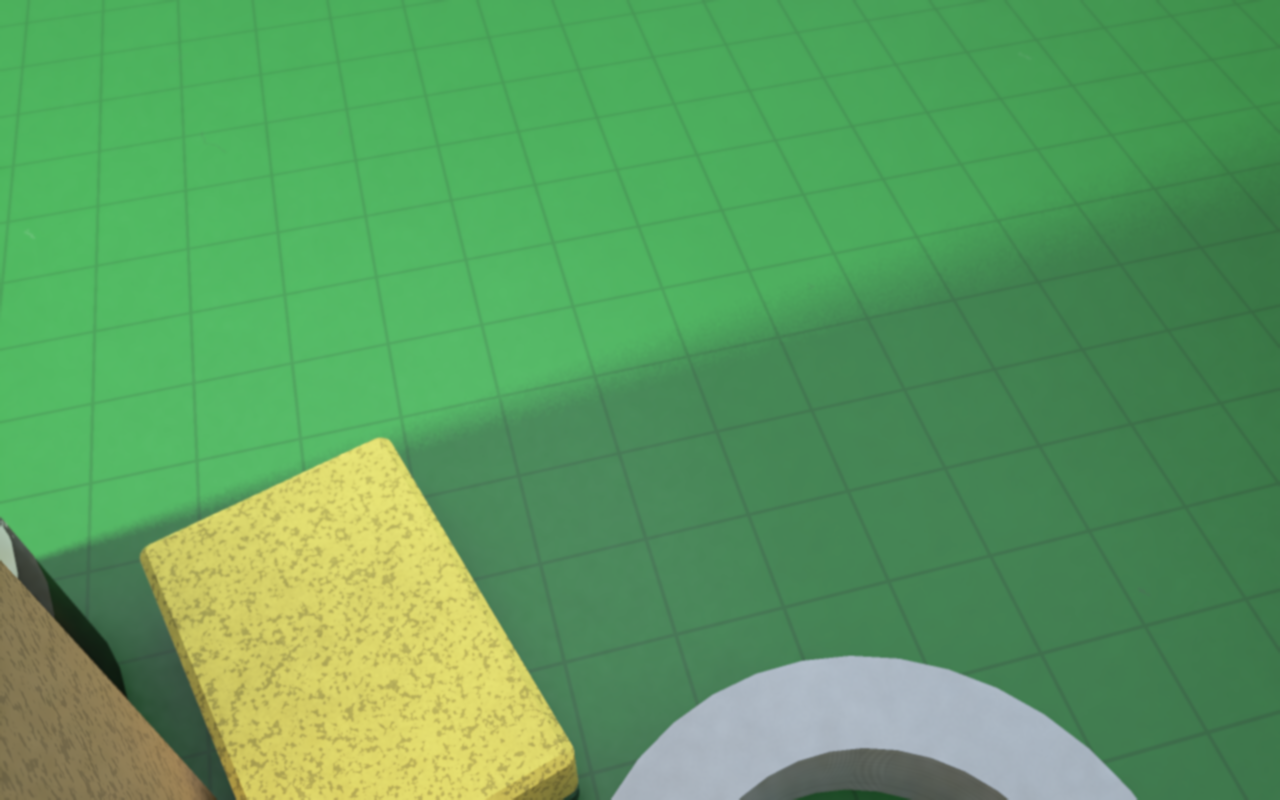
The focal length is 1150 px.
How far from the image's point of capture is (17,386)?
1.019ft

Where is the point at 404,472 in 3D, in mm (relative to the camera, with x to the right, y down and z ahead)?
(-54, 17, 263)

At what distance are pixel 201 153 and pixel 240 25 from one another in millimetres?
69

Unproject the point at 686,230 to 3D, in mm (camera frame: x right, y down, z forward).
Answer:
(14, -51, 345)

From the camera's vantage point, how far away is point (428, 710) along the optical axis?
0.23 m

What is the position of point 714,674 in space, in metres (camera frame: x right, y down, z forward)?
(0.017, 0.062, 0.259)

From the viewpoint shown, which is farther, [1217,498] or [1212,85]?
[1212,85]

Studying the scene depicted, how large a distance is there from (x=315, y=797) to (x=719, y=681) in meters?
0.09

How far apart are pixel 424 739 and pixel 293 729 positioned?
26 millimetres

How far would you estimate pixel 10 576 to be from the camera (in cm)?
15.8

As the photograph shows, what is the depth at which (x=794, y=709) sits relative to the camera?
0.23 m

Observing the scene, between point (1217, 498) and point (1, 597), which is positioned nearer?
point (1, 597)

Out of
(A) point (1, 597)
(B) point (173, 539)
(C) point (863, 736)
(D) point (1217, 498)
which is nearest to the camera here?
(A) point (1, 597)

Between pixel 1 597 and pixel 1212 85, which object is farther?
pixel 1212 85

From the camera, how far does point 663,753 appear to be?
0.22 meters

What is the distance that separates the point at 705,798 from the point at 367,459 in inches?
4.24

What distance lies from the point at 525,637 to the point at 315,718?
0.05m

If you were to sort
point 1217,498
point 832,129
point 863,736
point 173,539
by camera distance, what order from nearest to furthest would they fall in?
1. point 863,736
2. point 173,539
3. point 1217,498
4. point 832,129

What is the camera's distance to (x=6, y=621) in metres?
0.14

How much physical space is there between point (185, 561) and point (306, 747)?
0.05 meters

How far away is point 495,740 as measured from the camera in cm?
22.4

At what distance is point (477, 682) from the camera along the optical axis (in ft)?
0.76

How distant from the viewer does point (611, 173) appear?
1.184ft
